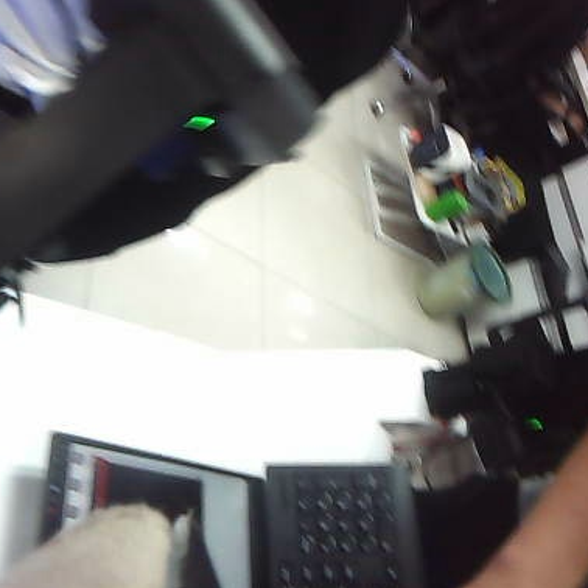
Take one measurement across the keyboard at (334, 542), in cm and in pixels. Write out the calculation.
Physical span ≈ 11.7 cm
Edges: (269, 542), (419, 542)
Span in the image = 419 - 269 = 150 px
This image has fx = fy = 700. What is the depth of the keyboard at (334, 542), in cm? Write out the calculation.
Depth = focal length * physical span / span in the image = 700 * 11.7 / 150 = 54.6 cm
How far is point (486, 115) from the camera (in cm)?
166.3
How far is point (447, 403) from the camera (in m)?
0.602
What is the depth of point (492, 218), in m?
1.463
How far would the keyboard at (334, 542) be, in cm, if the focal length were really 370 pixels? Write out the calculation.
Depth = focal length * physical span / span in the image = 370 * 11.7 / 150 = 28.9 cm
